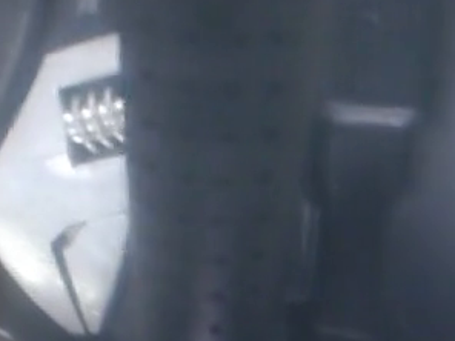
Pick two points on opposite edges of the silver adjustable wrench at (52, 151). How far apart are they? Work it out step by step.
True size ≈ 5.4 cm
Opposite edges: (52, 52), (52, 320)
Size in pixels = 320 - 52 = 268 px
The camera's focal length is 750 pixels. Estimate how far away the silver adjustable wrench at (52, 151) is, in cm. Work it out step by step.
Distance from the camera = focal length * true size / size in pixels = 750 * 5.4 / 268 = 15.1 cm
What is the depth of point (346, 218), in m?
0.133
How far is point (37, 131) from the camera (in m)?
0.146
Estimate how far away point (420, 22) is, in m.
0.124
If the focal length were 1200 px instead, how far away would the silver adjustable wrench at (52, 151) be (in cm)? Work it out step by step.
Distance from the camera = focal length * true size / size in pixels = 1200 * 5.4 / 268 = 24.2 cm
